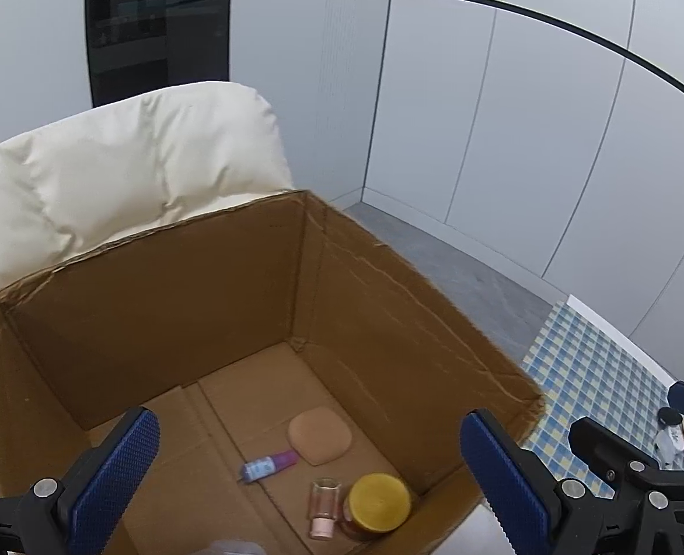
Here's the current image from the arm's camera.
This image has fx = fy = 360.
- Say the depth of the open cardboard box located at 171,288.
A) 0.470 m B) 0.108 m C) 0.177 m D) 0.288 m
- D
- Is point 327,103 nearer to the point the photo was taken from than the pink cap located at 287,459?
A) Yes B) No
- B
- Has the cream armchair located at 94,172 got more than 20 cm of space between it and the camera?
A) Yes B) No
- A
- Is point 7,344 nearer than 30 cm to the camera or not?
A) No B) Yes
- B
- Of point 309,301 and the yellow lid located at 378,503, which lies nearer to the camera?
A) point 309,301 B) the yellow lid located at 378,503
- B
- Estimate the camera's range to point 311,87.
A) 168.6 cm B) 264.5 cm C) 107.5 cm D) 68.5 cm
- C
